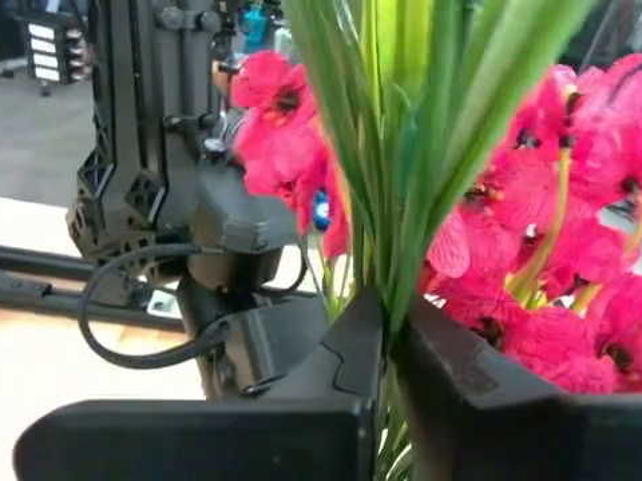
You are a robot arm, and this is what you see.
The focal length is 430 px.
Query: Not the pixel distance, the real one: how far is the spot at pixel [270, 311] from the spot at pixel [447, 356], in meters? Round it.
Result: 0.15 m.
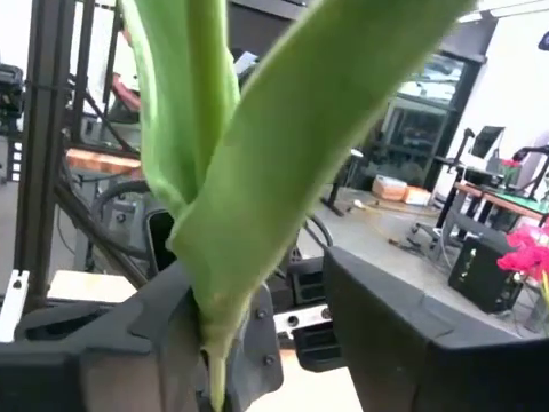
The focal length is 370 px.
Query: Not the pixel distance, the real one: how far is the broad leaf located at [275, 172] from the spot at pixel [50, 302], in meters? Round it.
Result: 0.61 m.
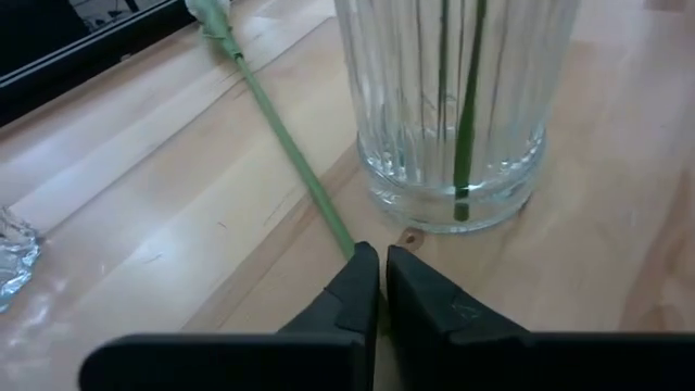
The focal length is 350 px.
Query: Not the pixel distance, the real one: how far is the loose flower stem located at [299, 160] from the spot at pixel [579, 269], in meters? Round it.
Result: 0.11 m.
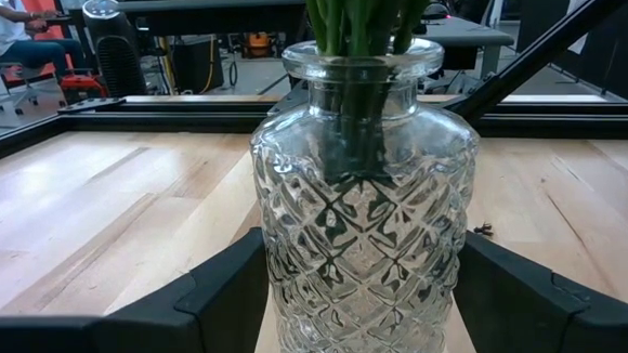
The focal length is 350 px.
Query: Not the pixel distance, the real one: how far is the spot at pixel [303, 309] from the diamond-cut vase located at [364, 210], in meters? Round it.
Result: 0.03 m.
